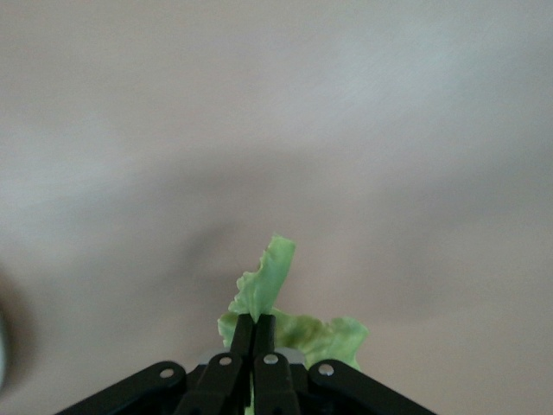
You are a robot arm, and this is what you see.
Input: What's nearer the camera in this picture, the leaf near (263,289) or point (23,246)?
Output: The leaf near (263,289).
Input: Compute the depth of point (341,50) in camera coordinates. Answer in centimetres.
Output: 26.9 cm.
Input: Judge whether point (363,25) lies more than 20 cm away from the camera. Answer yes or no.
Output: Yes.
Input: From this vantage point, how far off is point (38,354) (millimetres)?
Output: 343 mm.
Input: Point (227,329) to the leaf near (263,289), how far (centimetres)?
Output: 2.8 cm.
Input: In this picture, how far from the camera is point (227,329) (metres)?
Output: 0.163 m.
